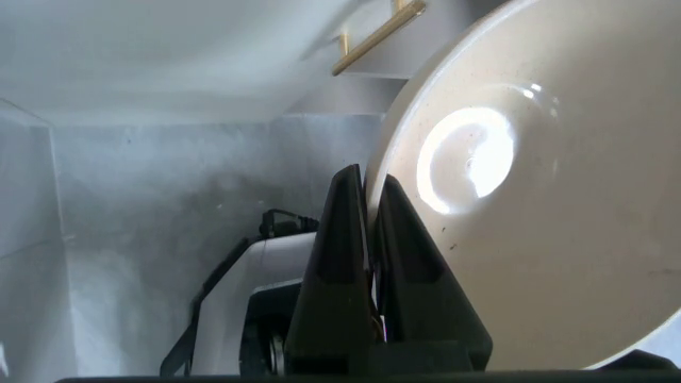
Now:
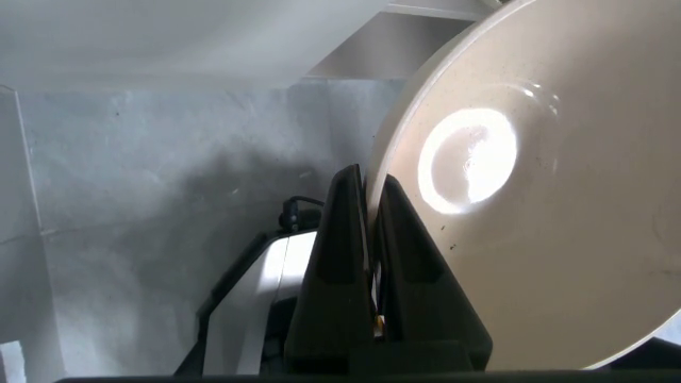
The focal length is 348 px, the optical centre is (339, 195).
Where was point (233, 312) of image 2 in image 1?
[220, 301]
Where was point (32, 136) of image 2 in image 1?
[61, 159]
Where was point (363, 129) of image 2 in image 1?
[334, 154]
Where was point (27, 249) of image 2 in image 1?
[54, 250]
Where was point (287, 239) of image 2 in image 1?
[264, 243]
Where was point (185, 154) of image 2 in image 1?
[183, 175]
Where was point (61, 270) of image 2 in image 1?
[77, 269]
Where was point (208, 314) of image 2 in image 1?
[199, 303]
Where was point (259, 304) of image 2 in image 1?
[241, 297]
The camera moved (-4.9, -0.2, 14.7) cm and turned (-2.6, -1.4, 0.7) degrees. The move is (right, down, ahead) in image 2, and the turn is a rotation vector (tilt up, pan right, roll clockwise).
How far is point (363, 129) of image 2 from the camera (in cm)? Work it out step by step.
In image 1: (334, 154)
Lens distortion: small
With the camera's turn undone = (334, 154) rotated by (2.6, 1.4, -0.7) degrees = (342, 138)
Parallax in x = 342 - 363 = -21 px
Pixels from centre = 342 - 339 = 3 px
Depth = (focal length × move right - pixels from centre × move ahead) / parallax = (348 × (-4.9) - 3 × 14.7) / (-21) = (-1705.2 - 44.1) / (-21) = -1749.3 / (-21) = 83.3 cm
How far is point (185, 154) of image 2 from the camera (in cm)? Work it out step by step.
In image 1: (183, 175)
Lens distortion: small
With the camera's turn undone = (183, 175) rotated by (2.6, 1.4, -0.7) degrees = (192, 161)
Parallax in x = 192 - 185 = 7 px, too small to triangulate
Depth ≈ 66.7 cm
